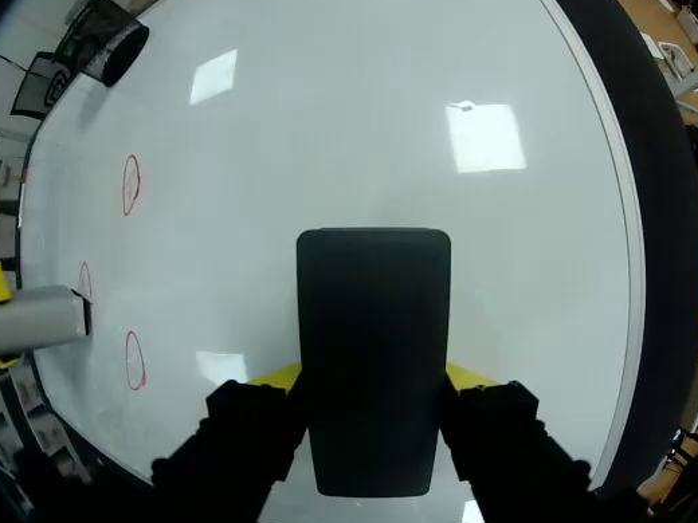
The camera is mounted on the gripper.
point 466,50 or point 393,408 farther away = Point 466,50
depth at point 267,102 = 142 millimeters
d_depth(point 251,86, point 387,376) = 57 millimeters
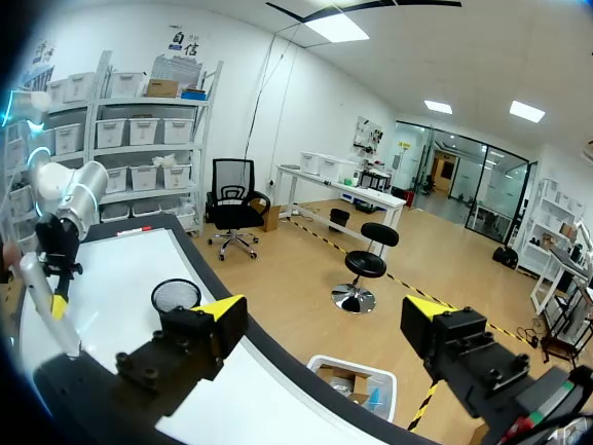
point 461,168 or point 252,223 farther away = Point 461,168
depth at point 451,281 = 2062 millimeters
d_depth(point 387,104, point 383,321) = 3362 millimeters
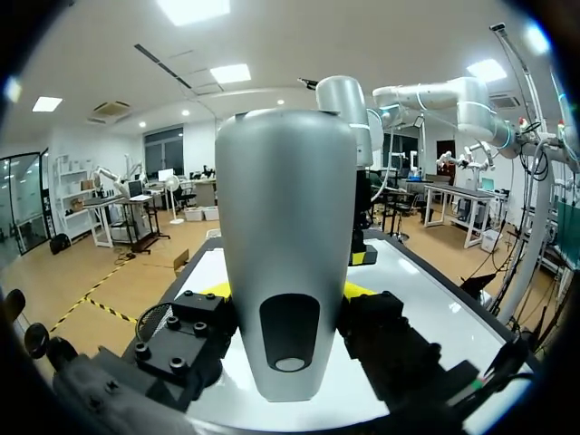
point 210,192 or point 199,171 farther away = Point 199,171
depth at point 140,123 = 3598 millimeters
